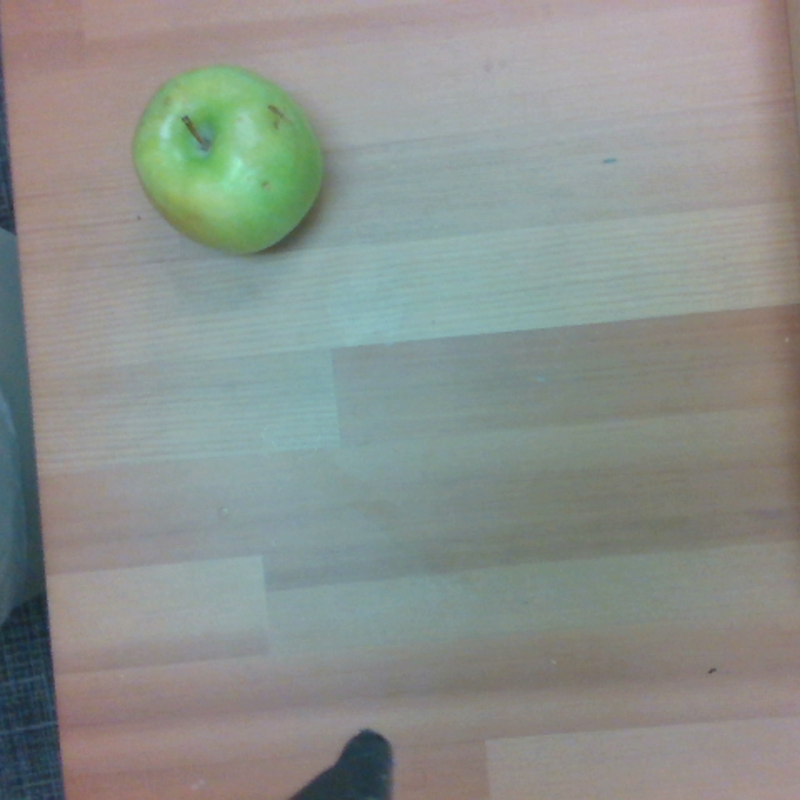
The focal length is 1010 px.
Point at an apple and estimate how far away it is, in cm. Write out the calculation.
Pixel: (227, 157)
Endpoints: (160, 89), (295, 225)
Size in pixels = sqrt((295 - 160)^2 + (225 - 89)^2) = 192 px
Actual size ≈ 6.9 cm
Distance from the camera = focal length * actual size / size in pixels = 1010 * 6.9 / 192 = 36.3 cm
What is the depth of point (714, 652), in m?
0.408
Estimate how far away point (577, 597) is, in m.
0.410
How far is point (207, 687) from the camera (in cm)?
41.2
